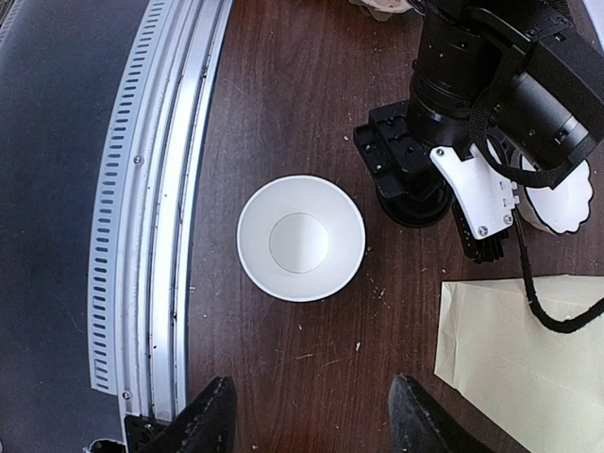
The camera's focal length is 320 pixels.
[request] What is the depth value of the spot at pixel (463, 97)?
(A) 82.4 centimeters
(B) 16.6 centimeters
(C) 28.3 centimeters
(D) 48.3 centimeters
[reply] B
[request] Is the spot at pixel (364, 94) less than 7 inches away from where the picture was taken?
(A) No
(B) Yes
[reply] A
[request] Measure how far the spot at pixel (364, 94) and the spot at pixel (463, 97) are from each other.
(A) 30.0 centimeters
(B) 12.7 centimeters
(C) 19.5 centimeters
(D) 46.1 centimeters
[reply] C
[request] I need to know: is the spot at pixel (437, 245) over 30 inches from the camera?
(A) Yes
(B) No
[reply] B
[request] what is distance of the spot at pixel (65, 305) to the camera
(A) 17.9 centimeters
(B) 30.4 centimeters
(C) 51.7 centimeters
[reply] B
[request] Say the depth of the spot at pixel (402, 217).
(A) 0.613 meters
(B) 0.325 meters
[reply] B
